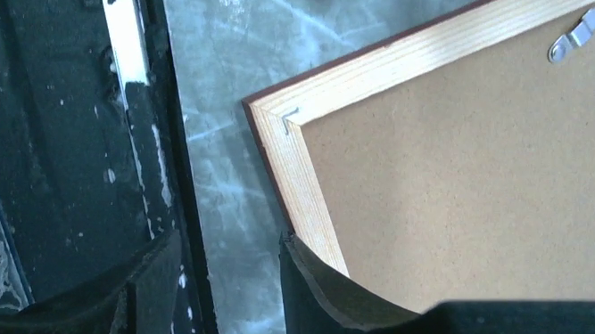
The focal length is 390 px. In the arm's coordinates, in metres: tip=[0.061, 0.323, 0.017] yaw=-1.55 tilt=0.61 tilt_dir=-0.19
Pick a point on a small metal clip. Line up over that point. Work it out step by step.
Small metal clip: at (579, 36)
Going straight down, the gripper lands at: (226, 229)
Error right in the picture: about 0.136 m
Error up in the picture: about 0.075 m
Picture right, in the arm's axes = (cos(yaw), sin(yaw)) = (cos(-1.55), sin(-1.55)) = (0.021, -1.000)
Picture up, in the arm's axes = (-sin(yaw), cos(yaw)) = (1.000, 0.021)
Move = error right * picture right + error up * picture up = 0.136 * (0.021, -1.000) + 0.075 * (1.000, 0.021) = (0.078, -0.134) m
New position = tip + move = (0.061, 0.323) + (0.078, -0.134) = (0.139, 0.189) m
Distance to move = sqrt(0.078^2 + (-0.134)^2) = 0.155 m
Lined up to begin with (within 0.02 m)? 0.155 >= 0.02, so no
